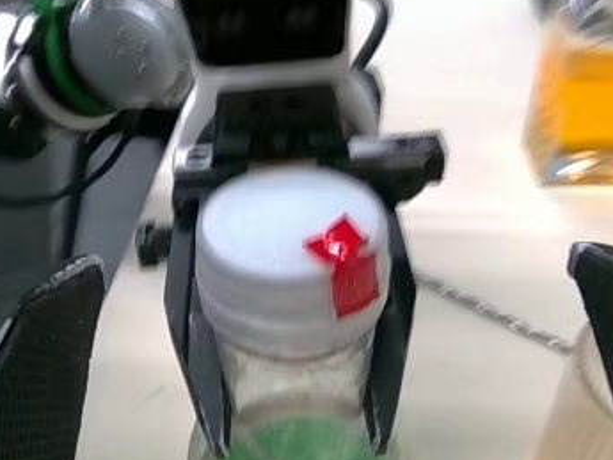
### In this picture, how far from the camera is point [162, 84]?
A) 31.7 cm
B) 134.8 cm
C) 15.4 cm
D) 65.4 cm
A

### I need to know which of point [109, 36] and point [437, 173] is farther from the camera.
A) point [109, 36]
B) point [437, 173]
A

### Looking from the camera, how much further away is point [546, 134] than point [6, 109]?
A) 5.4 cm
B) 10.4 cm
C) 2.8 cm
B

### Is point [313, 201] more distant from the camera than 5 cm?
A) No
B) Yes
B

